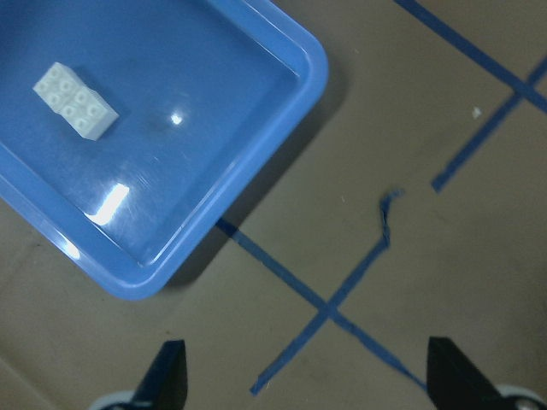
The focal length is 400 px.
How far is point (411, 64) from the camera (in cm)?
32.2
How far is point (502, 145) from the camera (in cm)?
31.5
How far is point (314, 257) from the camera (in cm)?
33.6
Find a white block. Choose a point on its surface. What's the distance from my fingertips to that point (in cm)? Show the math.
Where the fingertips would meet: at (304, 348), depth ≈ 16.0 cm
White block: at (61, 90), depth ≈ 34.0 cm
Forward = object depth - fingertip depth = 34.0 - 16.0 = 18.0 cm
Right of the fingertips ≈ -19.5 cm
Down from the fingertips ≈ -15.6 cm
Straight-line distance = √(forward² + right² + down²) = √(18.0² + (-19.5)² + (-15.6)²) = 30.8 cm
